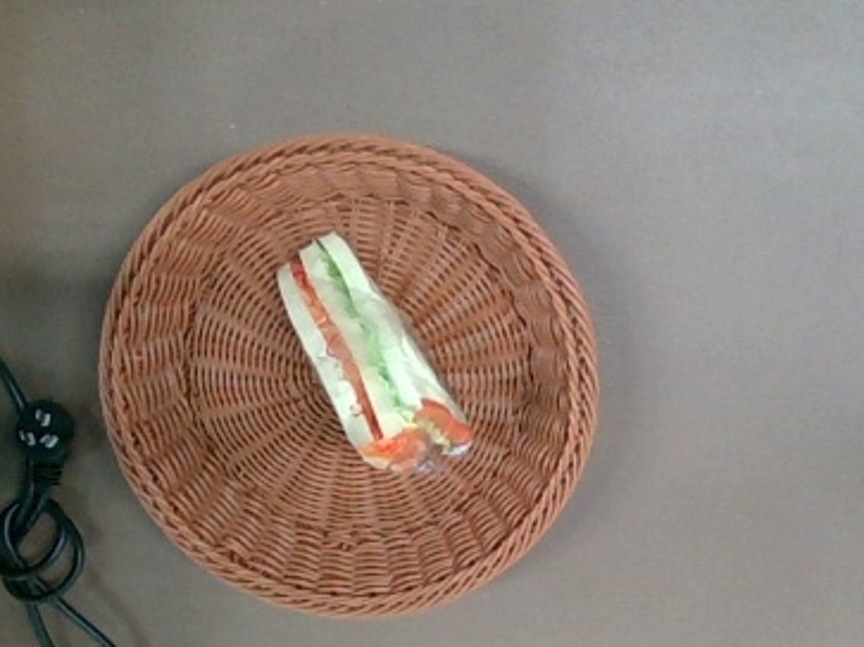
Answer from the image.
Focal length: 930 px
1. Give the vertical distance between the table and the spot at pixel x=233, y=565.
It's 0.057 m up.
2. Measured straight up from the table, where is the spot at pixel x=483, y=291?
Its height is 0.016 m.
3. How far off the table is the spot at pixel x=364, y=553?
Its height is 0.029 m.
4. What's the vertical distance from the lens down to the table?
It's 0.574 m up.
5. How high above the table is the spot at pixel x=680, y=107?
Its height is 0.000 m.
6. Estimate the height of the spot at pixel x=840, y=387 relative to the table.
It's 0.000 m up.
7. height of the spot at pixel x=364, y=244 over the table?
It's 0.016 m up.
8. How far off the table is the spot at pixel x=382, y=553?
Its height is 0.030 m.
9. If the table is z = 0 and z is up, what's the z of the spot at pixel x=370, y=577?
Its height is 0.044 m.
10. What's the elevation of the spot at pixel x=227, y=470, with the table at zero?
It's 0.019 m up.
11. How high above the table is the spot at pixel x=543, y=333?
Its height is 0.033 m.
